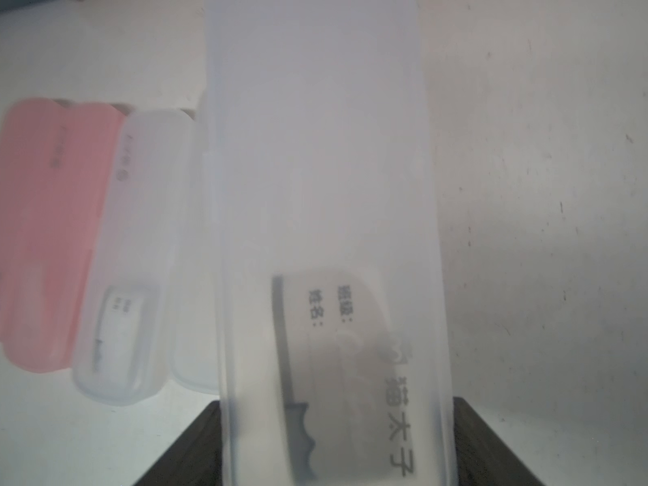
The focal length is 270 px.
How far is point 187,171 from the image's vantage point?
21.6 cm

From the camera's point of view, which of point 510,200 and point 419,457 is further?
point 510,200

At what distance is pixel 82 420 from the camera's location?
0.199 m

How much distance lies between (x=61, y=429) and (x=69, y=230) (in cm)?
15.1

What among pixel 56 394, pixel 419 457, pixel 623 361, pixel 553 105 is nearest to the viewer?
pixel 419 457

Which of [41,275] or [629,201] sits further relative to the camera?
[41,275]

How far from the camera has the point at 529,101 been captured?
0.180 meters

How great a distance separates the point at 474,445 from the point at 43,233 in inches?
13.10

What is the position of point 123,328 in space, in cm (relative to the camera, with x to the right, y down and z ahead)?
(-15.0, 6.0, 19.4)

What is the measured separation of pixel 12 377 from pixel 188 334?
0.584 feet

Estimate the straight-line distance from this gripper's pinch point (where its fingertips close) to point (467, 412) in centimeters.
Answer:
4.4

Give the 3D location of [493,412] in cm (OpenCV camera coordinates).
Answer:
(9.4, 8.8, 15.4)

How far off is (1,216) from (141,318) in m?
0.194

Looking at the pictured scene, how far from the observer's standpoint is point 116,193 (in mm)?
224

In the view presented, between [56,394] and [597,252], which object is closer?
[597,252]

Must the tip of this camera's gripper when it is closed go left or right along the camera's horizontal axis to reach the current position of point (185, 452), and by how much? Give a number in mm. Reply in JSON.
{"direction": "left", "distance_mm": 36}

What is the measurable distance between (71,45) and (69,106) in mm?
68

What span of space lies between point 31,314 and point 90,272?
2.63 inches

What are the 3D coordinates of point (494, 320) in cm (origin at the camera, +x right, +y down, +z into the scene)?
(9.8, 4.2, 16.2)

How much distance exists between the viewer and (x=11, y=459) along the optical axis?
0.206 m

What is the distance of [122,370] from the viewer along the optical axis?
0.190m

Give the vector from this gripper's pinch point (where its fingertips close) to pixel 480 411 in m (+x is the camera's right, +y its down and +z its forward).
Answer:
(0.088, 0.035, 0.062)

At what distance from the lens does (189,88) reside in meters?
0.231

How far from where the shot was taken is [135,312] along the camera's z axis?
19.6 centimetres

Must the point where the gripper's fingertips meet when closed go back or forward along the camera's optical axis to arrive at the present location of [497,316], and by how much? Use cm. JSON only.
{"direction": "forward", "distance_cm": 6.9}

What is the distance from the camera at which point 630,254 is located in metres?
0.157

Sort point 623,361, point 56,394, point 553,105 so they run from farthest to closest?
point 56,394 > point 553,105 > point 623,361
